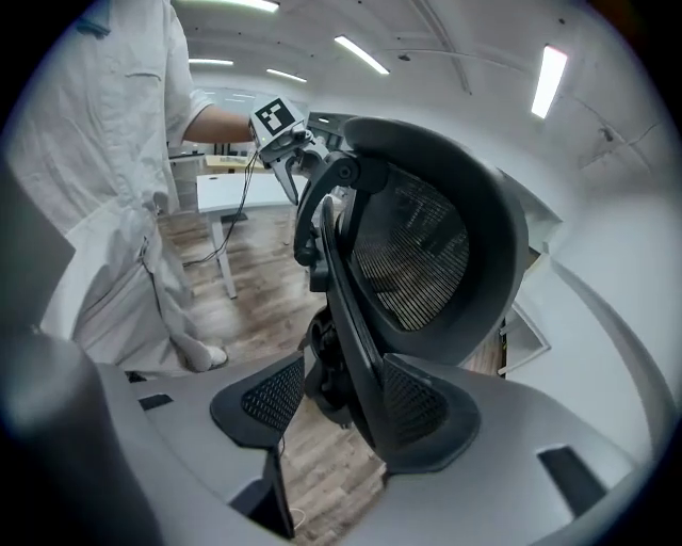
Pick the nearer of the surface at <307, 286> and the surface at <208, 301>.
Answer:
The closer one is the surface at <208, 301>.
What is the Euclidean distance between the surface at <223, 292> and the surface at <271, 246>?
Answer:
Somewhere around 0.69 meters.
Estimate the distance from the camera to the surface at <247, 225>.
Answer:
About 1.69 meters.
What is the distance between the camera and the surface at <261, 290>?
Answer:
That's 1.16 meters.
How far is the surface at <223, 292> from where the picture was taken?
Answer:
Maybe 1.03 meters.
